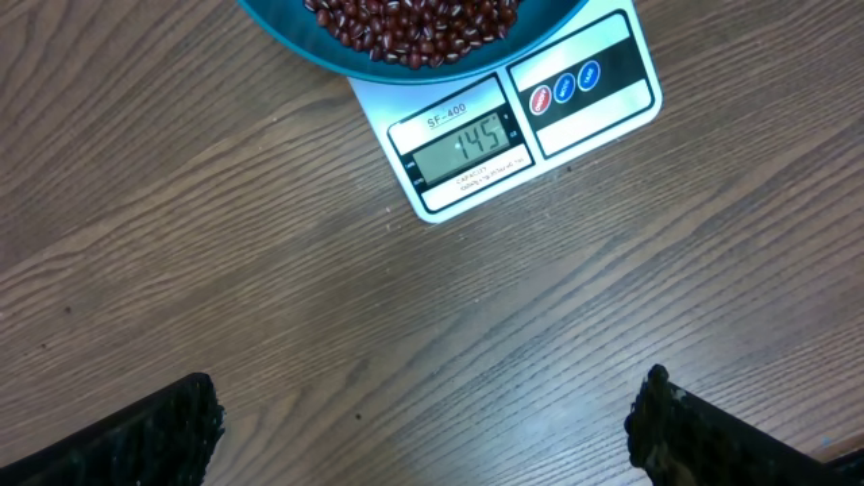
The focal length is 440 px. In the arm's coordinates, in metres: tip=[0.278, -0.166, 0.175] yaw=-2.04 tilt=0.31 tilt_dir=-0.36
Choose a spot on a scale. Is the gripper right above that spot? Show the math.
Scale: pixel (475, 132)
Going straight down, the gripper lands at: (442, 255)
Gap right in the picture ≈ 0.019 m
Gap up in the picture ≈ 0.073 m
Picture right, in the arm's axes = (cos(yaw), sin(yaw)) = (cos(-2.04), sin(-2.04)) = (-0.452, -0.892)
Picture up, in the arm's axes = (-sin(yaw), cos(yaw)) = (0.892, -0.452)
Move = gap right · picture right + gap up · picture up = 0.019 · (-0.452, -0.892) + 0.073 · (0.892, -0.452) = (0.057, -0.050) m
New position = tip + move = (0.278, -0.166) + (0.057, -0.050) = (0.335, -0.216) m
Distance to move = √(0.057² + (-0.050)²) = 0.076 m
Lined up (within 0.02 m)? 0.076 ≥ 0.02, so no
